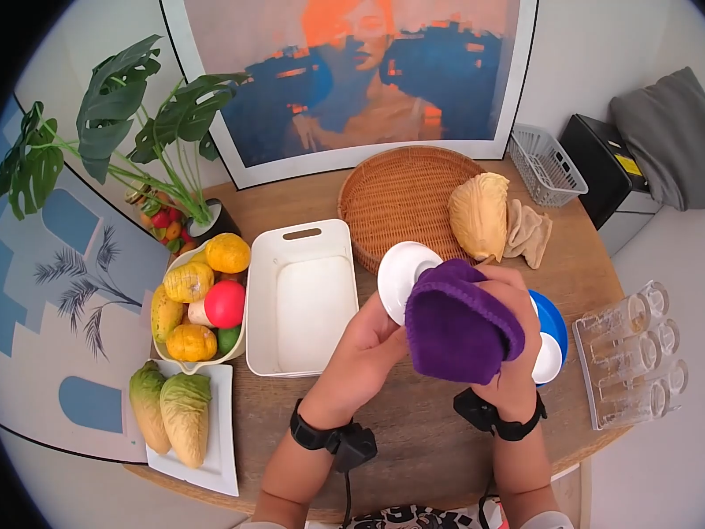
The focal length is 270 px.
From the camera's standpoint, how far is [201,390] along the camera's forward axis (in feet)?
1.19

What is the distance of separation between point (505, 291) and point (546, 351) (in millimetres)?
301

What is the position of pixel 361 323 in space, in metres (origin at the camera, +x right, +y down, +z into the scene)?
(0.007, 0.050, 0.230)

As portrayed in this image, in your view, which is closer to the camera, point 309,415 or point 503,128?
point 309,415

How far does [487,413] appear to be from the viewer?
0.780 feet

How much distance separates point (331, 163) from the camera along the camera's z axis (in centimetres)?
60.5

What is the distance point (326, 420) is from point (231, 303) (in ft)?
0.78

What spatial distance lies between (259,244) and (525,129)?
2.330 ft

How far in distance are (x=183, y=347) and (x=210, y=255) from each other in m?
0.15

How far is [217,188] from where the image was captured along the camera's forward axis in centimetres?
65.3

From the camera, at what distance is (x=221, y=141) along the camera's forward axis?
523 millimetres

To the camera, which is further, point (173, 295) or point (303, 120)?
point (303, 120)

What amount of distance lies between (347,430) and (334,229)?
1.041ft

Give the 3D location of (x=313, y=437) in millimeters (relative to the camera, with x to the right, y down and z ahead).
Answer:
(-43, 172, 231)

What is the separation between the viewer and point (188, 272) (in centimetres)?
37.1

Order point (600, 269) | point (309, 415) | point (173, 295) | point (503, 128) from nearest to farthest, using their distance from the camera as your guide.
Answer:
point (309, 415) < point (173, 295) < point (600, 269) < point (503, 128)

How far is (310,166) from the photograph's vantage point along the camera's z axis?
61.4 cm

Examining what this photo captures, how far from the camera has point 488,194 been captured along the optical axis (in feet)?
1.39

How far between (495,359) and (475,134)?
576 mm

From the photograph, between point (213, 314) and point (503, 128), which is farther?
point (503, 128)

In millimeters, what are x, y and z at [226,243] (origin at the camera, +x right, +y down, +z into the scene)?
(-199, -34, 394)

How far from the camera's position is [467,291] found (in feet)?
0.51

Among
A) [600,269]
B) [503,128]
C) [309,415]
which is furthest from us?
[503,128]
